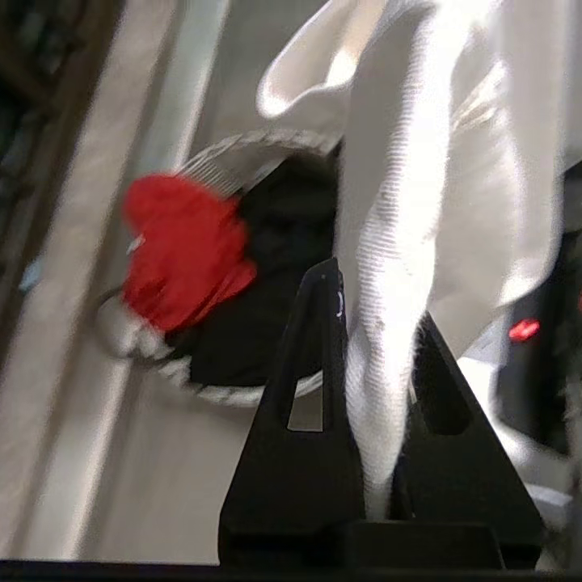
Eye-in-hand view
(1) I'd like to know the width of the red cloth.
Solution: about 14.2 centimetres
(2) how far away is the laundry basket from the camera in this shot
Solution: about 72.1 centimetres
